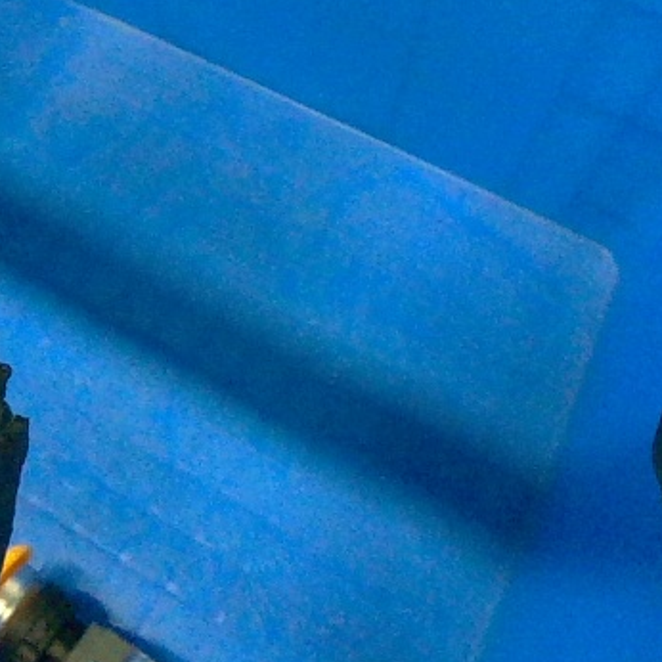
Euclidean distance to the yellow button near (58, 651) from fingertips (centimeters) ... 20
